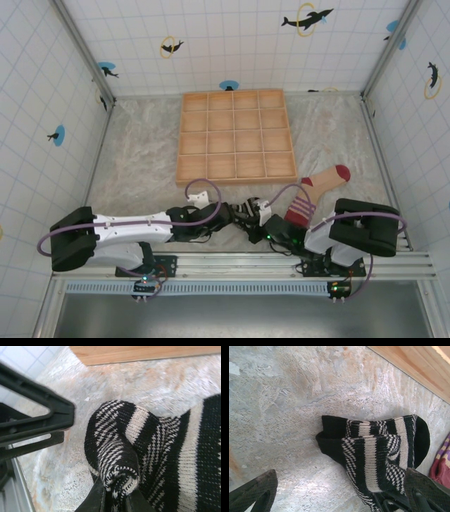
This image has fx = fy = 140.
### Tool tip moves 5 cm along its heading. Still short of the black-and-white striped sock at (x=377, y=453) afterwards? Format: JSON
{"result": false}

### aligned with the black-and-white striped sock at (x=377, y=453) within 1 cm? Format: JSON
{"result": false}

